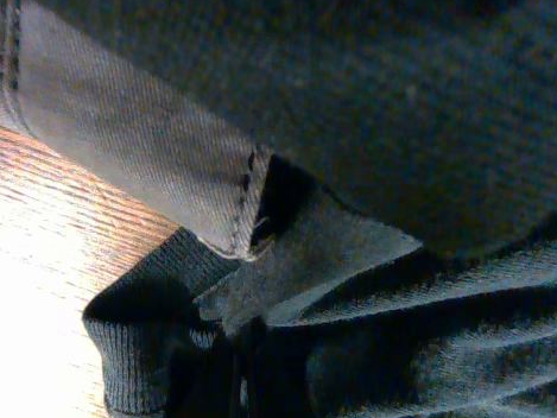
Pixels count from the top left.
Q1. If I'm looking through this camera, how far away is the spot at x=517, y=399 in mm?
A1. 100 mm

Q2. What's the distance from my viewpoint to the spot at x=216, y=173 in mm?
A2. 49 mm

Q3. The spot at x=132, y=401 closer than the spot at x=292, y=396?
A3. No

Q4. Could you work out the distance between the spot at x=86, y=271 and the spot at x=449, y=371 in mm?
A4. 92 mm

Q5. I need to know: is the spot at x=466, y=371 over 120 mm from the camera?
A5. No

Q6. What distance separates the spot at x=449, y=371 from the camera in mm?
A6. 92 mm

